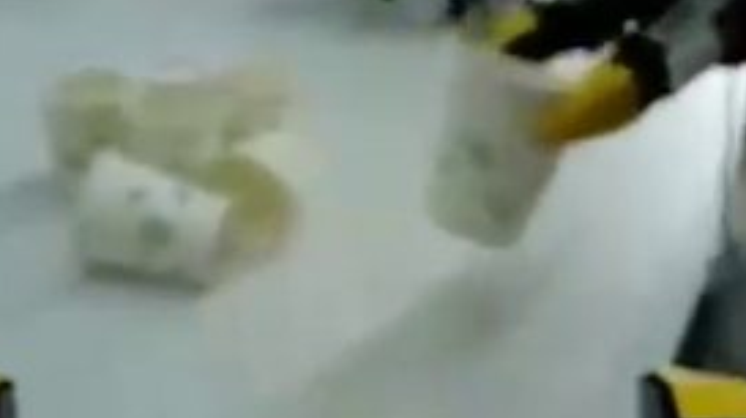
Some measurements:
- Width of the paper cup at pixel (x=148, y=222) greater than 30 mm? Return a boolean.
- true
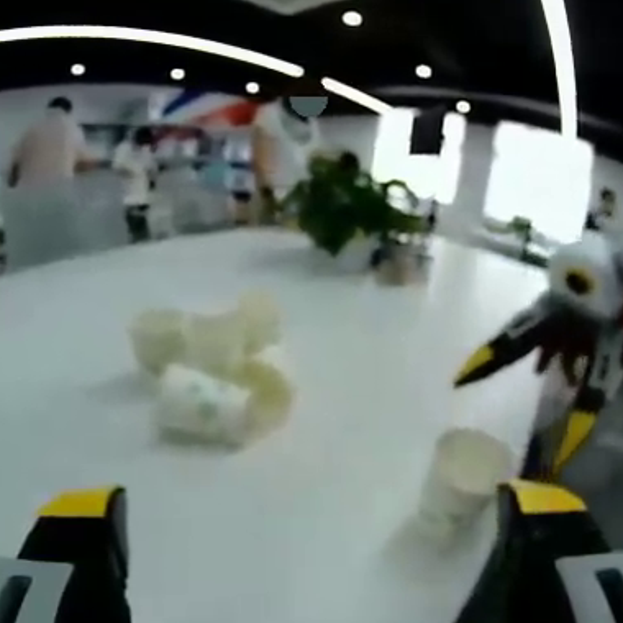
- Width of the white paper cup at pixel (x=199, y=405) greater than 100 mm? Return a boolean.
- false
